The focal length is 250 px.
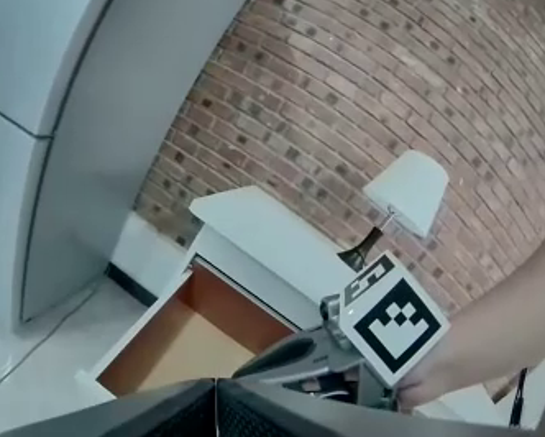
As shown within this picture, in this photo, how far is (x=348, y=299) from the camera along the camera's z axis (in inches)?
7.93

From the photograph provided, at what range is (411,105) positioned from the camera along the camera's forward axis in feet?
2.834

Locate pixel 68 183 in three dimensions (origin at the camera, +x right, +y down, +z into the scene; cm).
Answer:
(-50.6, -10.9, 49.5)

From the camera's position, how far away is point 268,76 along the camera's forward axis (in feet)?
2.868

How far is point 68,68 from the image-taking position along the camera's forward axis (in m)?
0.331

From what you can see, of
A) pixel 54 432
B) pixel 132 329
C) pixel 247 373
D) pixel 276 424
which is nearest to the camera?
pixel 54 432

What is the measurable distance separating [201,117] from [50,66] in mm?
624

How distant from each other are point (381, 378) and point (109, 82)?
688 mm

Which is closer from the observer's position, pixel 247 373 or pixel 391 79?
pixel 247 373

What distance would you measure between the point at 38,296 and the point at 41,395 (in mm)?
327

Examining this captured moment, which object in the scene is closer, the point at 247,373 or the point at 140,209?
the point at 247,373

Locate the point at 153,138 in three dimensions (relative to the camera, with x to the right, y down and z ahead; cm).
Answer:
(-40.1, -29.2, 79.3)

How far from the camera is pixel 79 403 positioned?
1.576 ft

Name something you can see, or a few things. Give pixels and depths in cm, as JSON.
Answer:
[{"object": "desk lamp", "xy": [403, 191], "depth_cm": 64.6}, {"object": "drawer", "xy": [183, 342], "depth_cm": 42.8}, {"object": "grey fridge", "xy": [92, 53], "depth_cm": 36.9}]

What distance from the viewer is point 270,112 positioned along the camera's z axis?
35.38 inches

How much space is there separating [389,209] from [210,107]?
0.709 m

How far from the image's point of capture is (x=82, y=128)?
0.457 metres

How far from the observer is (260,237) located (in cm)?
42.7
